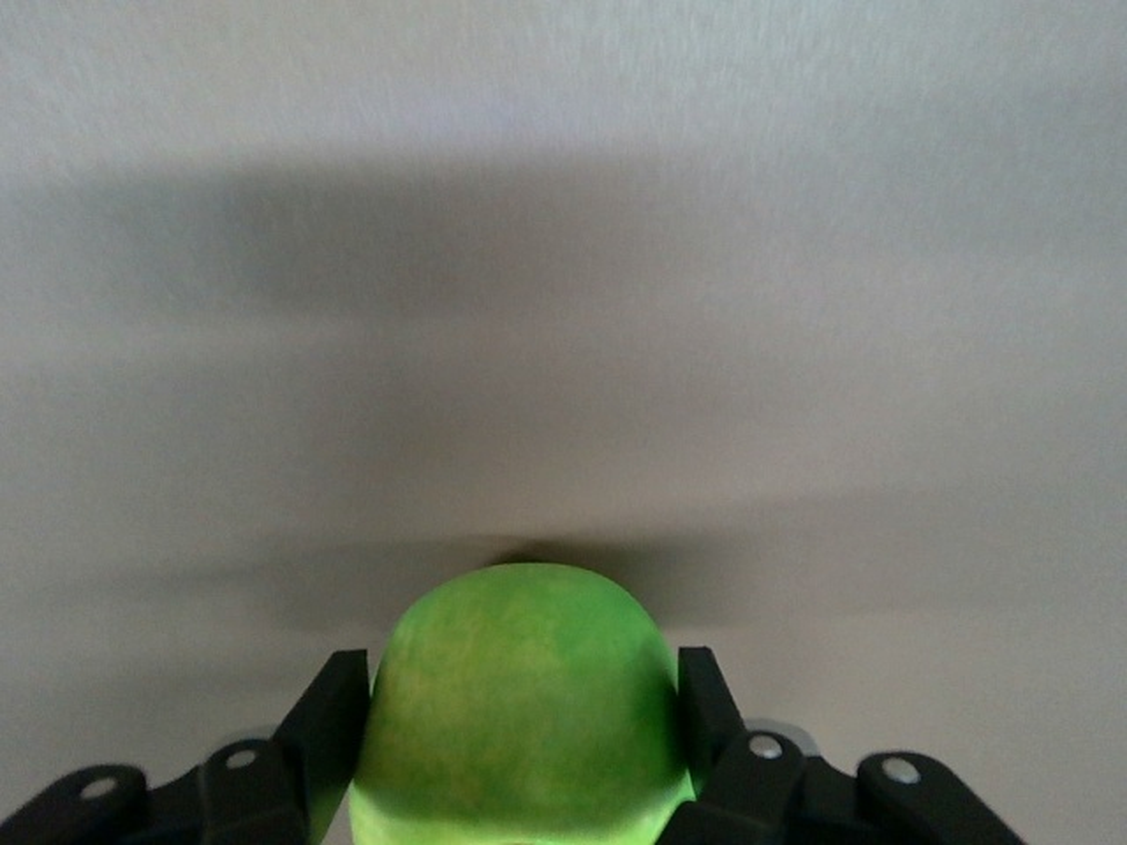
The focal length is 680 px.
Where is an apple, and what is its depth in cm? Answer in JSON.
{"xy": [522, 720], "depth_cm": 12.3}
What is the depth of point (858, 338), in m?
0.153
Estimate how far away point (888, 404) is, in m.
0.160
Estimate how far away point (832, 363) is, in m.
0.156
